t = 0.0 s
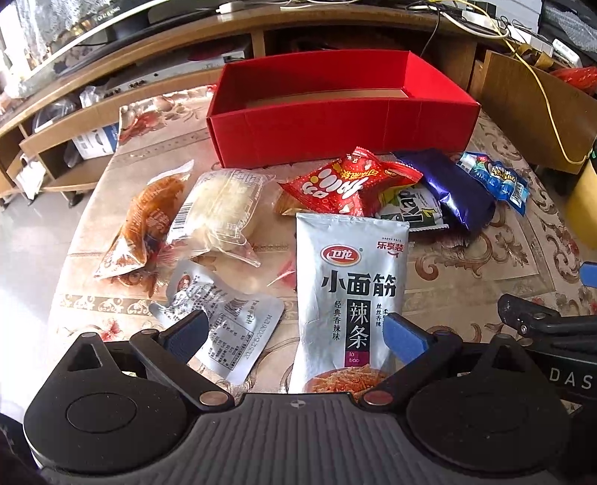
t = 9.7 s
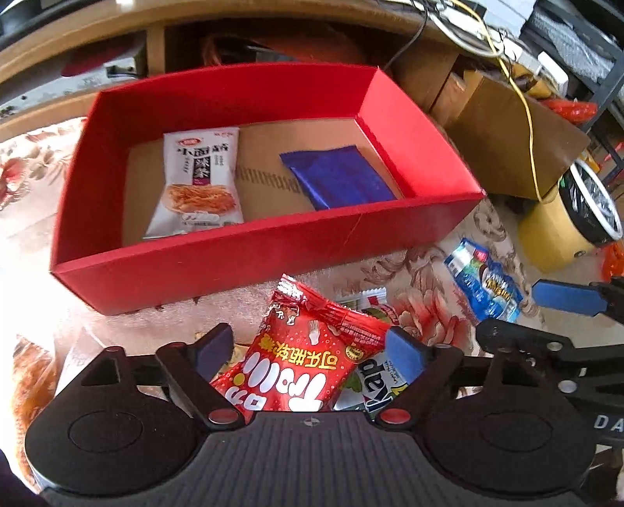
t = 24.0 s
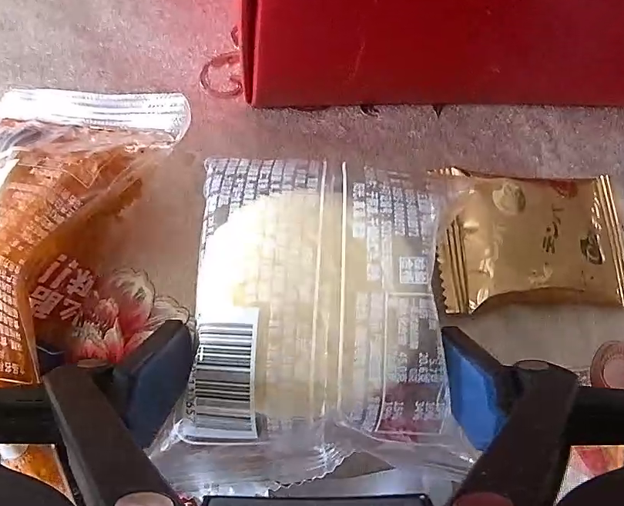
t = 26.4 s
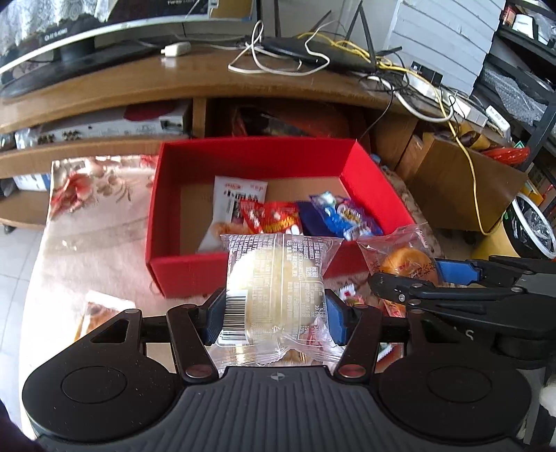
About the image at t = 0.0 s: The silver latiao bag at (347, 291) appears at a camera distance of 152 mm.
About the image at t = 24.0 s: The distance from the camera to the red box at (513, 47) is 173 mm.
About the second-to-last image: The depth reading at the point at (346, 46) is 166 mm.
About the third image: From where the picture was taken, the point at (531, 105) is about 210 mm away.
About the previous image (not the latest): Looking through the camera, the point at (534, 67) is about 184 mm away.
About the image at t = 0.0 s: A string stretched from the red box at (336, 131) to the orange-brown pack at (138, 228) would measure 197 mm.
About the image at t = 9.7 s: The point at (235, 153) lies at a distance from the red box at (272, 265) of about 117 mm.
